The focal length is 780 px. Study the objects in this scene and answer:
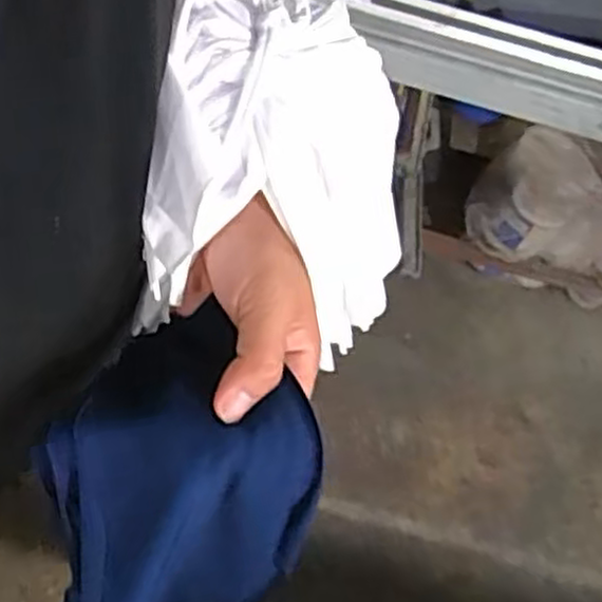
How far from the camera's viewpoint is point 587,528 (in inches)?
62.88

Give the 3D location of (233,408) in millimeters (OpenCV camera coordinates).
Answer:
(-32, 49, 356)

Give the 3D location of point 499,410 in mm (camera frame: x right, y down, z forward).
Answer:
(407, 229, 1711)

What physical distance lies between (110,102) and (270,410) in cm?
15.7

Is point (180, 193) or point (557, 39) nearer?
point (180, 193)

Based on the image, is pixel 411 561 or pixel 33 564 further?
pixel 411 561

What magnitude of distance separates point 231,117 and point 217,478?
0.168 m

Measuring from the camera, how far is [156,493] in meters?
0.362

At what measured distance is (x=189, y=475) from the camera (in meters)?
0.354

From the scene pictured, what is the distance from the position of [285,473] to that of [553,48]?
776 mm

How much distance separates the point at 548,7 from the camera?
3.348 ft

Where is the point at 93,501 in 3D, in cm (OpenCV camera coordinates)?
(-9.9, 9.5, 36.1)

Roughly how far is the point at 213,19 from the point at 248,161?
0.068 meters

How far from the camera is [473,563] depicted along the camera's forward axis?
1522mm

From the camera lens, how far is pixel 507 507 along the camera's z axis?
1593 millimetres

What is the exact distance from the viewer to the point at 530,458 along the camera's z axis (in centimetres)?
165.8

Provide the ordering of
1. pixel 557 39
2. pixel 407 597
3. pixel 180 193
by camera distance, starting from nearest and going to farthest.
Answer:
pixel 180 193 → pixel 557 39 → pixel 407 597

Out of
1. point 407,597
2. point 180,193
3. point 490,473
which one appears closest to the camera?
point 180,193

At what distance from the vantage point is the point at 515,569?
1.524m

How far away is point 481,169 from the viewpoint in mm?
1719

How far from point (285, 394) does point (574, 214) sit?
1.337 meters

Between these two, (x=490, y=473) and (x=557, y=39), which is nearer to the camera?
(x=557, y=39)

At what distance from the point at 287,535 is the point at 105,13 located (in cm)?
25.0
